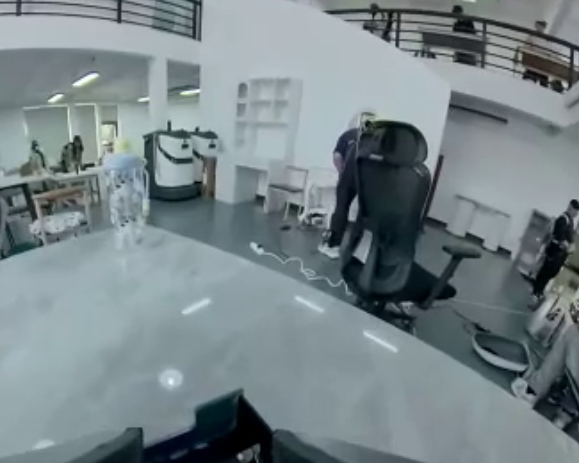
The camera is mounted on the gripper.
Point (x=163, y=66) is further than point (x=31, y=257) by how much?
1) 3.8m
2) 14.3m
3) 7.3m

1) 3.8m

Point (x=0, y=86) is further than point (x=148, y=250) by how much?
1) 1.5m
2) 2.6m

2) 2.6m

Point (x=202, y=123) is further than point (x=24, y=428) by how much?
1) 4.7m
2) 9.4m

1) 4.7m

